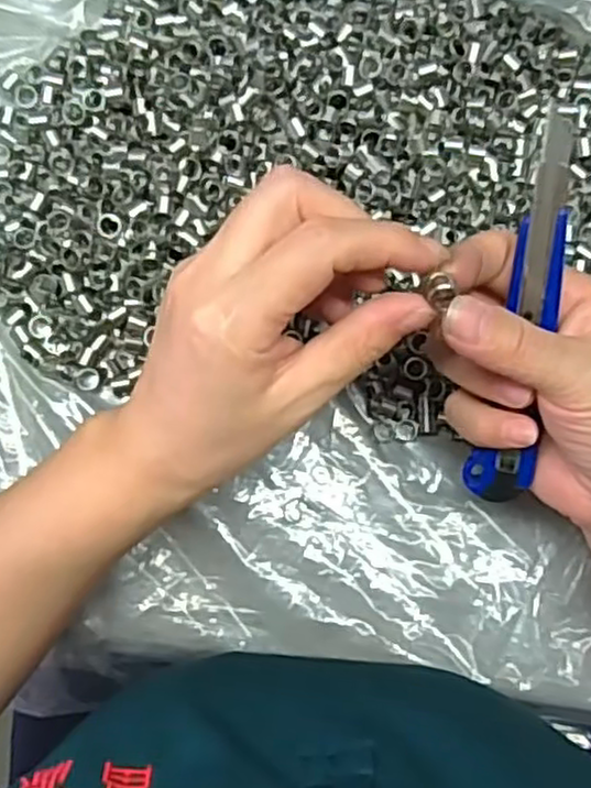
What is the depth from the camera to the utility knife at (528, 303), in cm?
27.9
